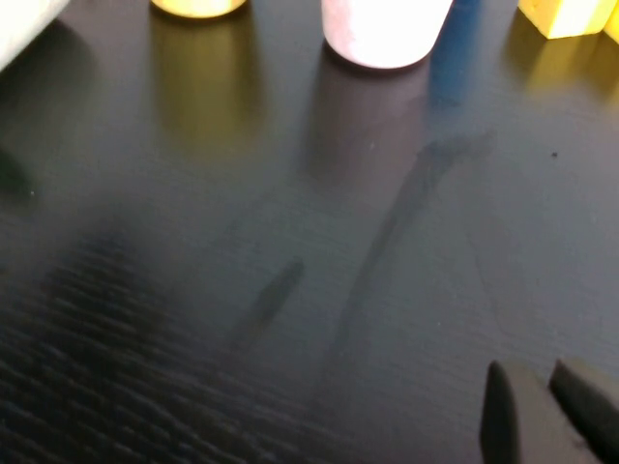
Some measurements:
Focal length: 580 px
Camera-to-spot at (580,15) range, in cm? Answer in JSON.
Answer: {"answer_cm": 31.2}
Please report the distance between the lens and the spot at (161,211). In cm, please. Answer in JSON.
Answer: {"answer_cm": 23.5}
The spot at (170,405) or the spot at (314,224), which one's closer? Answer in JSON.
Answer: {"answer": "spot at (170,405)"}
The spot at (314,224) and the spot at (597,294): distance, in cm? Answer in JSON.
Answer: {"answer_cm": 11.2}
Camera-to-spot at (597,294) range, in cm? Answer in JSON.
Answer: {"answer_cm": 22.7}
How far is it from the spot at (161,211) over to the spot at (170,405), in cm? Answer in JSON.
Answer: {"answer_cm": 8.1}
